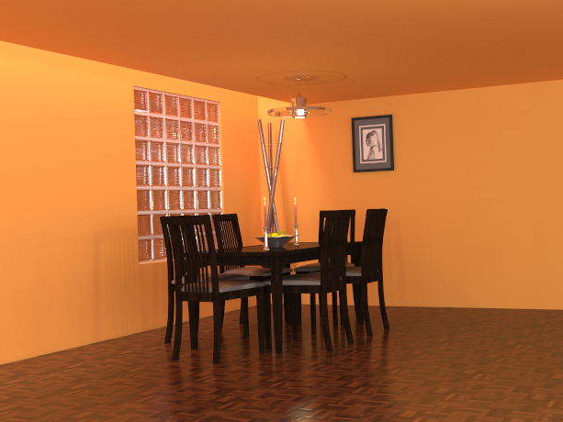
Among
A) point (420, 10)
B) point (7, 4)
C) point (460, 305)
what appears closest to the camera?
point (7, 4)

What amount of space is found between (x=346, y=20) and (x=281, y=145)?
2.89m

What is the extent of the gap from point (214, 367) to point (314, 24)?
6.03 feet

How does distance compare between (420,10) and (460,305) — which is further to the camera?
(460,305)

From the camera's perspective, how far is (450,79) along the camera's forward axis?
5.78 metres

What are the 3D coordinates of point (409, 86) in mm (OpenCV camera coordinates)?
(964, -940, 6087)

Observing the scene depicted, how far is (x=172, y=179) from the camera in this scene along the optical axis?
6.13 m

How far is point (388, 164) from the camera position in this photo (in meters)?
6.59

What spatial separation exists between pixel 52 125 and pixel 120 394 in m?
2.00

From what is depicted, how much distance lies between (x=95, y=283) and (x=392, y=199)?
249cm

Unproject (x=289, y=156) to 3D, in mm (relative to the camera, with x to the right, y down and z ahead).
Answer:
(74, -473, 7054)

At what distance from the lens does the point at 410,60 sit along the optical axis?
4984 millimetres

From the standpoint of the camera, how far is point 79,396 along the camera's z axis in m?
3.76

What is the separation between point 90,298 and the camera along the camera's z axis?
5326 mm

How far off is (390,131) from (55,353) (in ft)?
10.2

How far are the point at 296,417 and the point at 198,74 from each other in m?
2.82

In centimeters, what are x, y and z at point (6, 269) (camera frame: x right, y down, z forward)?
(-155, 33, 475)

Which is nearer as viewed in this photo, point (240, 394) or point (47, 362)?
point (240, 394)

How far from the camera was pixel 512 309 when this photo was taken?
6.07 meters

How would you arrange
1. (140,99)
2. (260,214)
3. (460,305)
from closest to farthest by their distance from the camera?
(140,99), (460,305), (260,214)

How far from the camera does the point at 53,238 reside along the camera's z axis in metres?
5.07

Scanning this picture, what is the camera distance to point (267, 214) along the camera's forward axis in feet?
22.3

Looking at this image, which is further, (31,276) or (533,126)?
(533,126)
